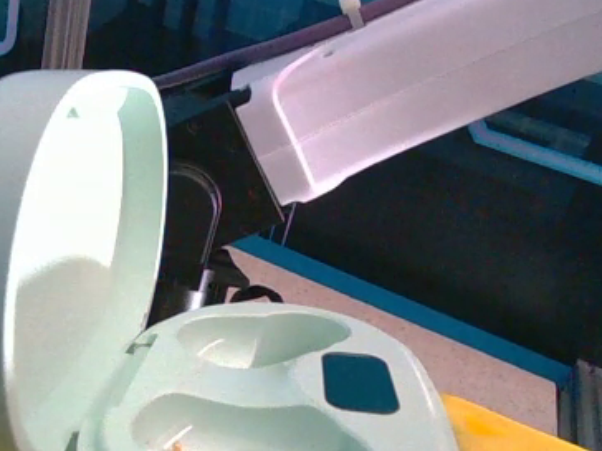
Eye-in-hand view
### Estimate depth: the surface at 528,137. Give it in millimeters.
around 687 mm

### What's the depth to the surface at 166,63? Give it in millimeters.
around 806 mm

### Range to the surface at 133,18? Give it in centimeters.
around 80.2 cm

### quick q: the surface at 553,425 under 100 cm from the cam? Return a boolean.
true

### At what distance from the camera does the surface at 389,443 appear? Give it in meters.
around 0.066 m

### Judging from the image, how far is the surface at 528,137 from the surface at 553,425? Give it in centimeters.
around 28.7 cm

